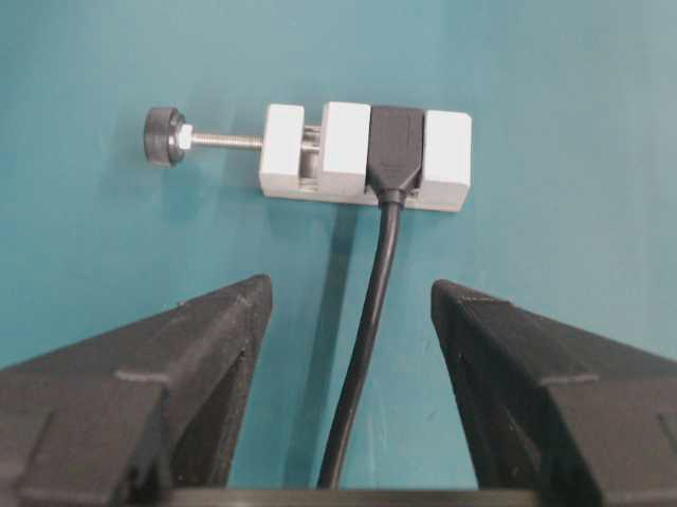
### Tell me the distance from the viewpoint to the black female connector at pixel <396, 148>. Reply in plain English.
The distance from the camera to the black female connector at pixel <396, 148> is 0.209 metres.

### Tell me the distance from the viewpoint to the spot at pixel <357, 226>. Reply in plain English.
The distance from the camera to the spot at pixel <357, 226> is 0.223 metres.

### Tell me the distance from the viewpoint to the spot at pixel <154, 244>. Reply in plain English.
The distance from the camera to the spot at pixel <154, 244> is 0.220 metres.

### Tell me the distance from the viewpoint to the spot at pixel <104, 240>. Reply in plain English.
The distance from the camera to the spot at pixel <104, 240> is 0.220 metres.

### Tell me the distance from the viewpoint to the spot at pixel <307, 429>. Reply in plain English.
The distance from the camera to the spot at pixel <307, 429> is 0.201 metres.

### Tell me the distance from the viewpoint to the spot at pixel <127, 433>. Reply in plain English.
The distance from the camera to the spot at pixel <127, 433> is 0.070 metres.

